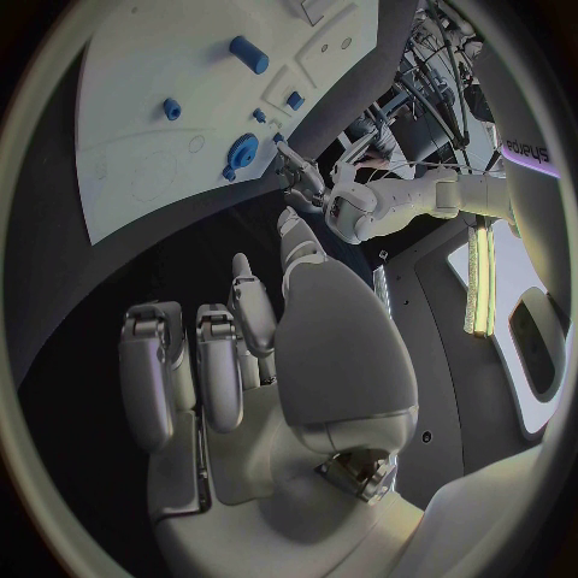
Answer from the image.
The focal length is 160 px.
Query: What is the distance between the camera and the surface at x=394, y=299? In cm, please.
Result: 185.6 cm
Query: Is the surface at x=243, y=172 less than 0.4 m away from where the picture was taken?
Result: yes
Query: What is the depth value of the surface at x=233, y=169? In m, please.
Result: 0.249 m
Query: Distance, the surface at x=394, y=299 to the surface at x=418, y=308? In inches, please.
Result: 16.3 in
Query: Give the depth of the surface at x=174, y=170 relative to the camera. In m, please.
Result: 0.158 m
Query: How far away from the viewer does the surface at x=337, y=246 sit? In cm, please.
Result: 209.9 cm
